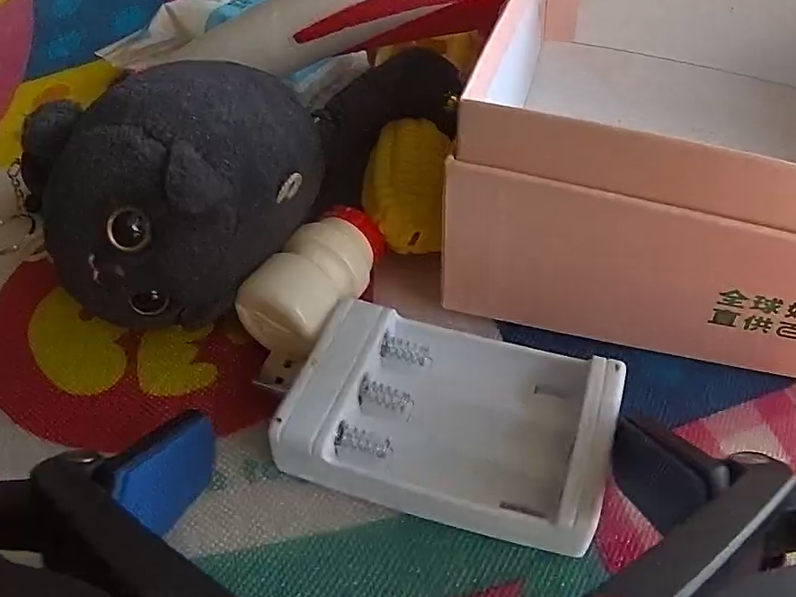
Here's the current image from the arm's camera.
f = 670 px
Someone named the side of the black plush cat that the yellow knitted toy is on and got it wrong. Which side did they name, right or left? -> Left.
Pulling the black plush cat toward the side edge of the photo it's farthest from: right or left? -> Right.
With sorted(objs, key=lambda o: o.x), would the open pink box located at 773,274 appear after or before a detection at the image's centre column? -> After.
